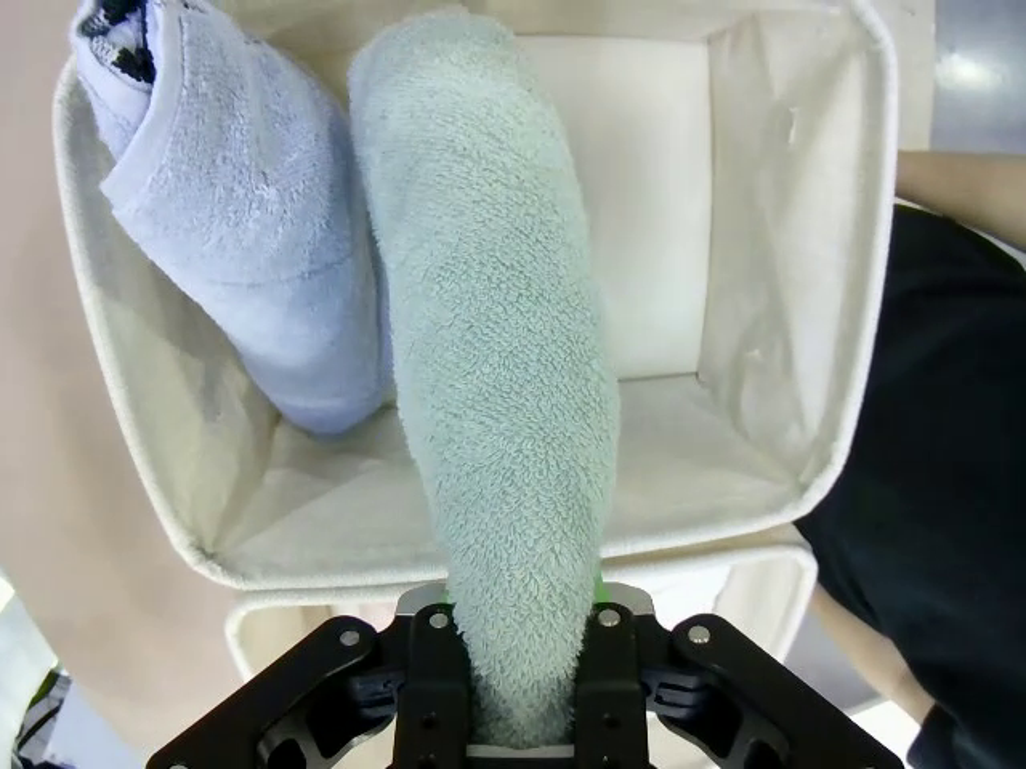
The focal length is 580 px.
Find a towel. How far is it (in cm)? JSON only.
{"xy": [504, 380], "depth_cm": 11.5}
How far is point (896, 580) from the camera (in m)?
0.310
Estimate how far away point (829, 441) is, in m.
0.225
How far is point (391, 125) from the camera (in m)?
0.141
